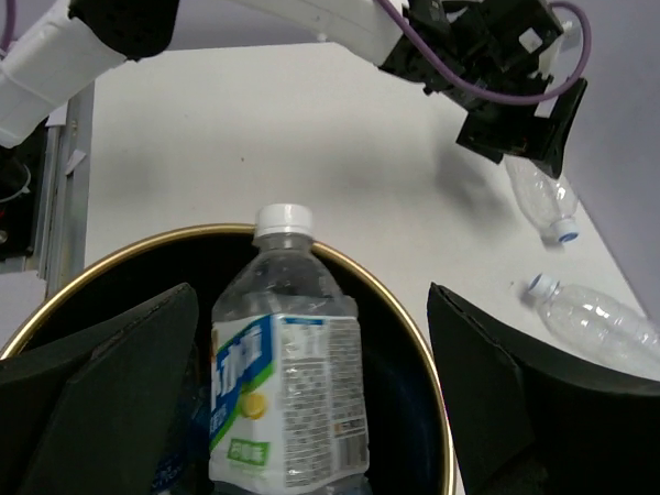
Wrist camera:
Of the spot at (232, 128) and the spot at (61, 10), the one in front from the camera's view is the spot at (61, 10).
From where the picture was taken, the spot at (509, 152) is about 497 mm away.
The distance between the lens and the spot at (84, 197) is 569 mm.
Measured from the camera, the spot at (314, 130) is 662 mm away.
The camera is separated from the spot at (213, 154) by 620 mm.
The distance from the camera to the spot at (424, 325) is 526 mm.
